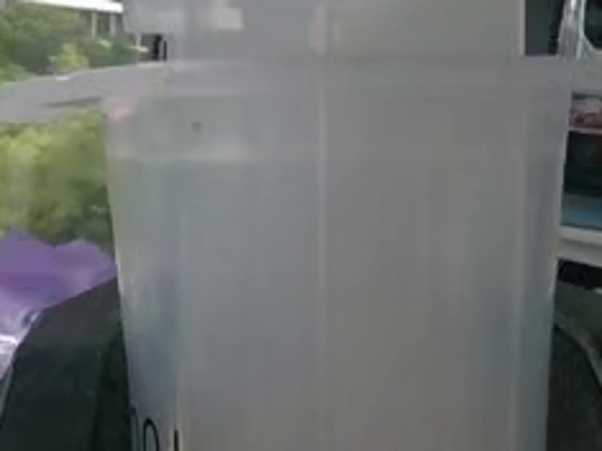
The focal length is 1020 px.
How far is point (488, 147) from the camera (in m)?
0.07
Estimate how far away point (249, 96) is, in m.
0.07
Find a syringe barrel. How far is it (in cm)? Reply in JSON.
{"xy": [336, 180], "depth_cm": 7.1}
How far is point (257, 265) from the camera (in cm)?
7.2
